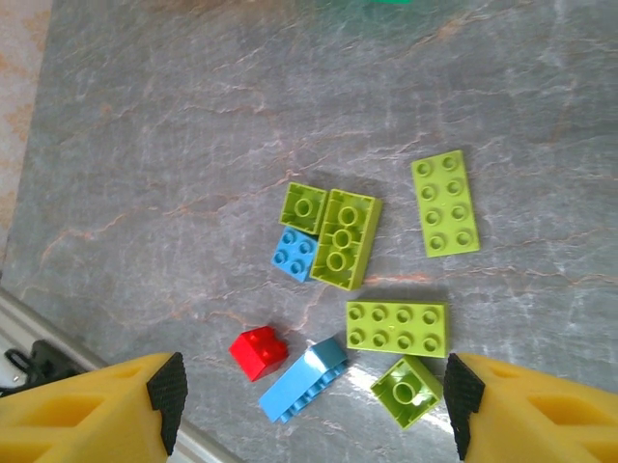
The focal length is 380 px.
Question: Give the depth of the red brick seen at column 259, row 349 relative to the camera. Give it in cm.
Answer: It's 27.9 centimetres away.

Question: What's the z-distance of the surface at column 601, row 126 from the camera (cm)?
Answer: The camera is 20.7 centimetres from the surface at column 601, row 126.

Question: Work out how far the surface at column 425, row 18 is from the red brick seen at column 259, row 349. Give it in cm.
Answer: Roughly 26.3 centimetres in a straight line.

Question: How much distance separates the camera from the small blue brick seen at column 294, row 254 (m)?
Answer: The camera is 0.277 metres from the small blue brick seen at column 294, row 254.

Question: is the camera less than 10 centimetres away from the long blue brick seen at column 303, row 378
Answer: no

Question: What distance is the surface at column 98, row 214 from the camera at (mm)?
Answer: Looks like 431 millimetres.

